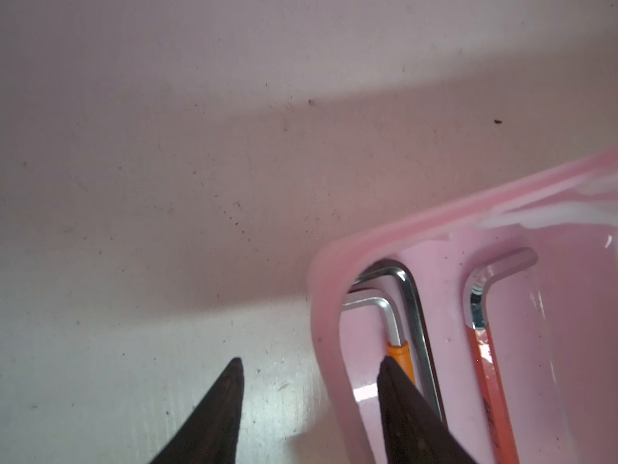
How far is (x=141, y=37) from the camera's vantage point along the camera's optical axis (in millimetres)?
125

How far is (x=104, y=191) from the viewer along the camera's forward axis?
124 mm

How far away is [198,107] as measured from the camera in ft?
0.427

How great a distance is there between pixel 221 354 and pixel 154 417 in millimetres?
43

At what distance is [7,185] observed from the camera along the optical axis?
0.386 ft

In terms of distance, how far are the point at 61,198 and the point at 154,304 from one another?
63mm

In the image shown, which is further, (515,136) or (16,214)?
(515,136)

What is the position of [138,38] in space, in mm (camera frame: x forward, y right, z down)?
(125, -84, -88)

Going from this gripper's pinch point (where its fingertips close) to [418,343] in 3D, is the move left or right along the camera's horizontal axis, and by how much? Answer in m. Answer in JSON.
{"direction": "right", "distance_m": 0.063}

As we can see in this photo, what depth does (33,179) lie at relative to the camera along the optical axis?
119 mm

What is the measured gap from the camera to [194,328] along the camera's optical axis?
0.133m

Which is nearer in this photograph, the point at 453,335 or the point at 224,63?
the point at 224,63

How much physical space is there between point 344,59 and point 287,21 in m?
0.035

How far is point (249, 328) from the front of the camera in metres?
0.138

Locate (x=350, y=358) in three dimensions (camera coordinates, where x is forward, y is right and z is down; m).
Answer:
(0.146, 0.023, 0.066)

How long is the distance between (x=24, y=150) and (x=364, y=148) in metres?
0.165

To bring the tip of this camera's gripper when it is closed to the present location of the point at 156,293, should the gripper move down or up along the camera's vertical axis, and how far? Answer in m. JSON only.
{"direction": "up", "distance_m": 0.021}

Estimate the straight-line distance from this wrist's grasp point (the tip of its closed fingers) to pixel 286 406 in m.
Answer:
0.063

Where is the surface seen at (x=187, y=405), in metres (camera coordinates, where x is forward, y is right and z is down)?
(0.134, -0.062, 0.083)

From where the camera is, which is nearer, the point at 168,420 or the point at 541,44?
the point at 168,420

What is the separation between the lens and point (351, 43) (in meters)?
0.142

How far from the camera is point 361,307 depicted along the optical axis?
147mm

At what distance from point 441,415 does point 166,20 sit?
248mm

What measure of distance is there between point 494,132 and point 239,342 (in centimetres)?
18.8

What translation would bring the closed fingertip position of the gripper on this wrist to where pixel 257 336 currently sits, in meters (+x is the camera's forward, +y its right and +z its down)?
(0.044, -0.026, 0.002)
